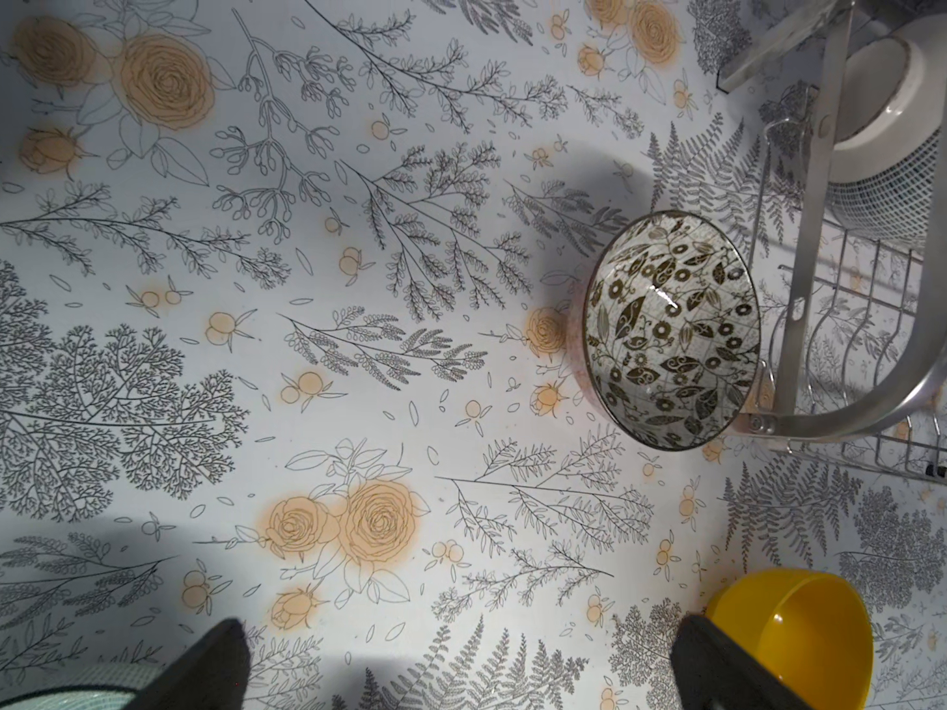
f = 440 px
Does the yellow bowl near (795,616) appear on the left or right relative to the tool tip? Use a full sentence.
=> With respect to the fingers, the yellow bowl near (795,616) is located on the right.
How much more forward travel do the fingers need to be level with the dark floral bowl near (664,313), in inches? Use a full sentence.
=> To be level with the dark floral bowl near (664,313), the gripper must still advance 8.1 inches.
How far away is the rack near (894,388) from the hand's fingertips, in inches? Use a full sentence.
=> Measured at the fingertips, my distance to the rack near (894,388) is 8.1 inches.
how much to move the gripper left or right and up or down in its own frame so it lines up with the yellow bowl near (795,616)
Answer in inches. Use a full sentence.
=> Aligning the claw with the yellow bowl near (795,616) in the gripper frame takes 9.5 inches right and 7.5 inches down.
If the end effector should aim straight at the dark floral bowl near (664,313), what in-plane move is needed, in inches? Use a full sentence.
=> To face the dark floral bowl near (664,313) head-on, the hand should translate 5.2 inches right and 0.1 inches up.
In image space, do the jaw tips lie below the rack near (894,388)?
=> Yes.
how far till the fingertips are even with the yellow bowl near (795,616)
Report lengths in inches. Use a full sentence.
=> In the gripper's forward direction, the gap from the tips to the yellow bowl near (795,616) measures 5.8 inches.
